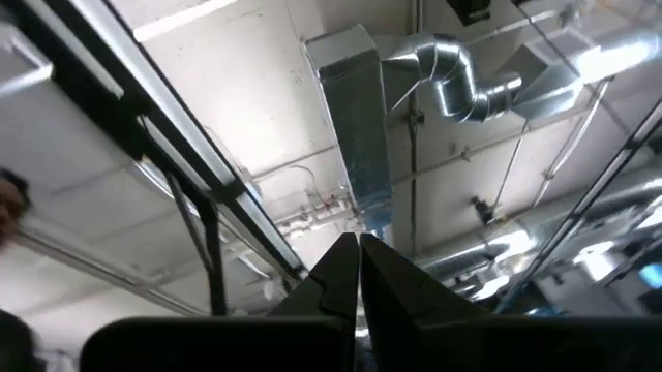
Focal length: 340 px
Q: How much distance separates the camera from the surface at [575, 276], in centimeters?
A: Approximately 362.5 centimeters.
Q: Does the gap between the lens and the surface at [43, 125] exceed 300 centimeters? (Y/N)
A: N.
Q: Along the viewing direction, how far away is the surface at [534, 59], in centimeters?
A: Approximately 168.3 centimeters.
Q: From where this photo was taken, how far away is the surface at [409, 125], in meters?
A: Approximately 2.139 meters.
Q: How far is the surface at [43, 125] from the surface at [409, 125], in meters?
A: Approximately 1.899 meters.
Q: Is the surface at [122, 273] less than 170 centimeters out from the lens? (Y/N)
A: N.
